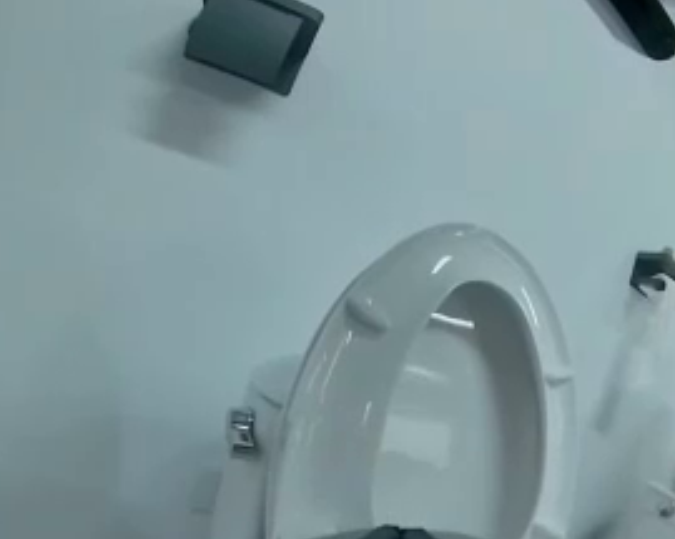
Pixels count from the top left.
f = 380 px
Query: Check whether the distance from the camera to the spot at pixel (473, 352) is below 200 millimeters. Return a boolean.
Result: false
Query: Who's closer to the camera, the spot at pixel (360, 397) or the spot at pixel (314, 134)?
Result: the spot at pixel (360, 397)
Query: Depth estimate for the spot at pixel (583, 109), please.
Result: 797 millimeters
